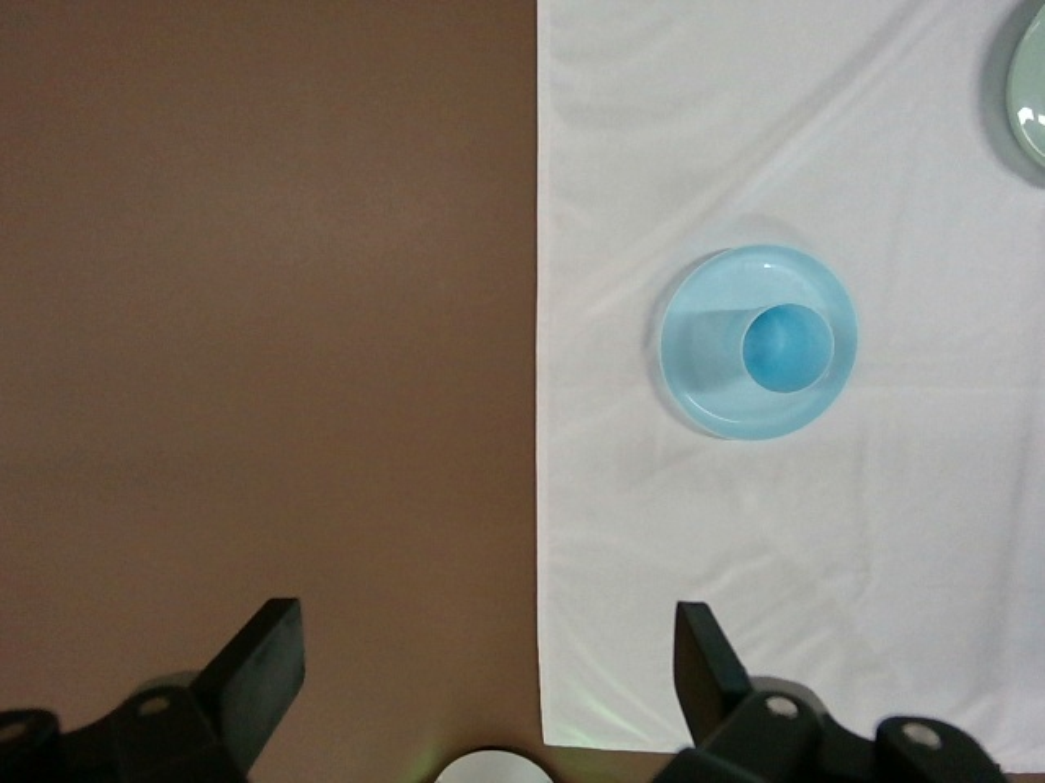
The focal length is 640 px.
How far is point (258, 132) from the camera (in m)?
0.583
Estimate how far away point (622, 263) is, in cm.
59.5
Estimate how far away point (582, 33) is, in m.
0.560
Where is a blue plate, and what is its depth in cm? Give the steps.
Location: (760, 276)
Endpoints: (660, 342), (856, 342)
Size in the image = 856 - 660 = 196 px
Actual size ≈ 18.7 cm
Distance = focal length × actual size / size in the image = 640 × 18.7 / 196 = 61.1 cm
